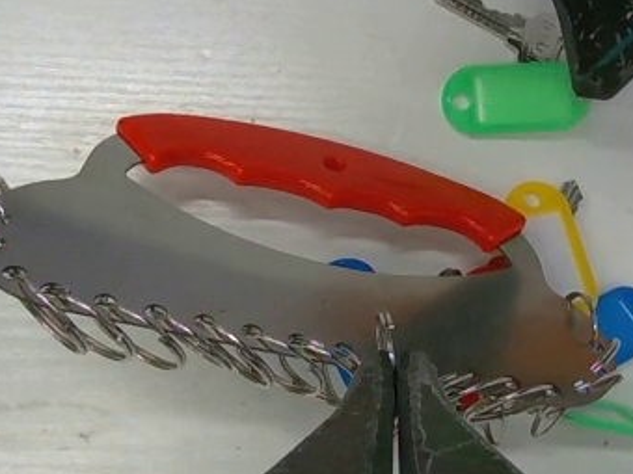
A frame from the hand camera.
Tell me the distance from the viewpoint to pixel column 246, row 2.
22.9 centimetres
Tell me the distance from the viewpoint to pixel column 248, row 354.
15.9 centimetres
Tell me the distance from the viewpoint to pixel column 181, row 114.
20.5 centimetres
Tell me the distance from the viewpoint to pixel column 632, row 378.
22.3 centimetres
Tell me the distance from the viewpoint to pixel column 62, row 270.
16.5 centimetres
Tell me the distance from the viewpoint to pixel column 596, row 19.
18.7 centimetres
